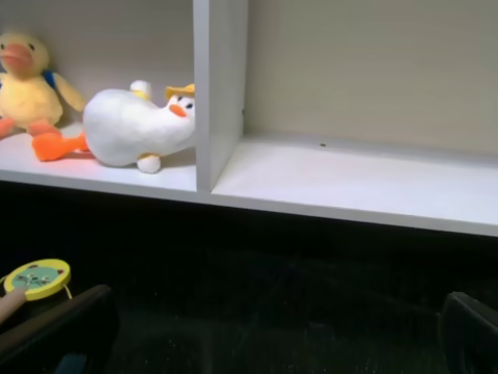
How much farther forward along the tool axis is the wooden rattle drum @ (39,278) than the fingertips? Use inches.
4.8 inches
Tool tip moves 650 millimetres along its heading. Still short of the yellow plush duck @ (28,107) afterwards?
nope
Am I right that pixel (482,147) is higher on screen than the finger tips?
yep
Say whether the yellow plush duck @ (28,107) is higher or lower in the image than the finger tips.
higher
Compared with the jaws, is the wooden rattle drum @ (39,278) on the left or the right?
left
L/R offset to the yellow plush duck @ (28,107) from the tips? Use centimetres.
left: 30.4 centimetres
